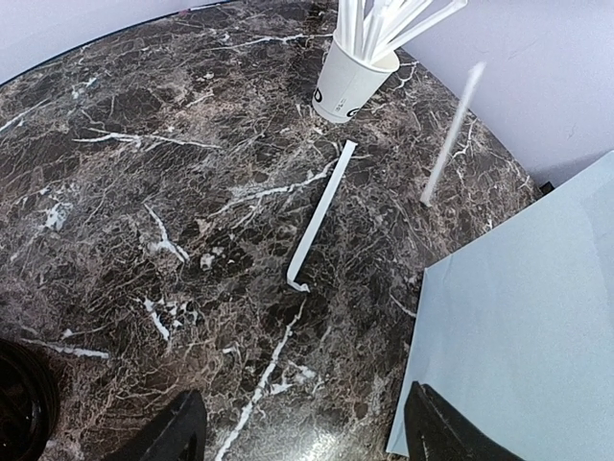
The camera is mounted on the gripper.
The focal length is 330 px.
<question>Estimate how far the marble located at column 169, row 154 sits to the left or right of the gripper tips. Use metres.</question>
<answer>Should be 0.142 metres to the left.</answer>
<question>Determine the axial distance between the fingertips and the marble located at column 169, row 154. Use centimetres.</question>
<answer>26.7 centimetres more.</answer>
